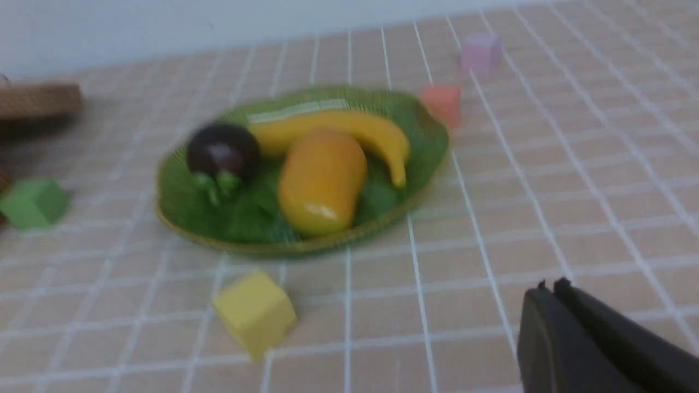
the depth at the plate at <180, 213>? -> 15.8 in
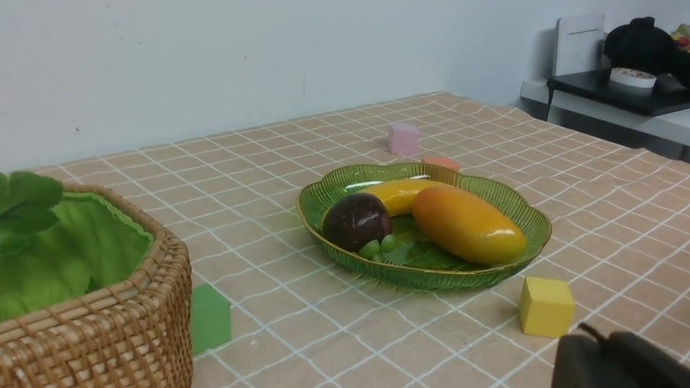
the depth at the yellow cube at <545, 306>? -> 20.0 in
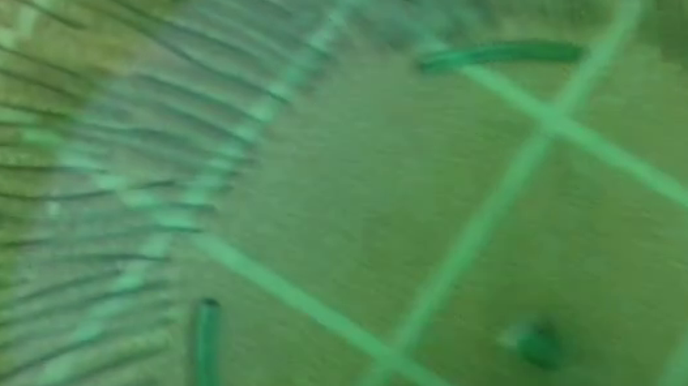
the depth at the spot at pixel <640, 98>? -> 8.3 in
